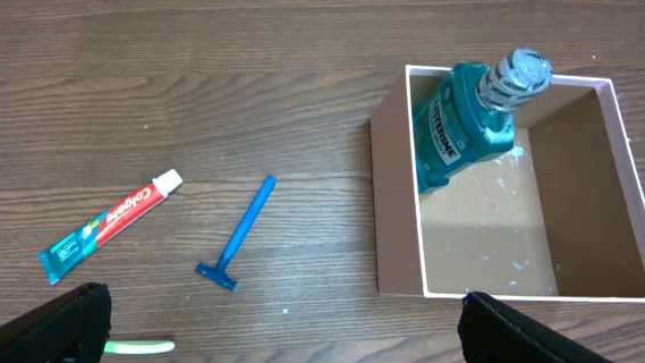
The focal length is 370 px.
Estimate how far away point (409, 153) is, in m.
0.29
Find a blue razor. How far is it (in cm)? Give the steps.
Location: (239, 236)
Endpoints: (214, 280), (265, 178)
Size in pixels = √((265 − 214)² + (280 − 178)²) = 114 px
True size ≈ 10.9 cm
Depth = focal length × true size ÷ size in pixels = 370 × 10.9 ÷ 114 = 35.4 cm
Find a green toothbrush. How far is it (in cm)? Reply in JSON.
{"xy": [137, 347], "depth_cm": 31.5}
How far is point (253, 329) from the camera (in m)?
0.34
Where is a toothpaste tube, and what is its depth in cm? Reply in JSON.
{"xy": [110, 227], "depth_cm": 33.8}
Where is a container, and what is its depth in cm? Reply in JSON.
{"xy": [396, 212], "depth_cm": 31.2}
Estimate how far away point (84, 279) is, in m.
0.34
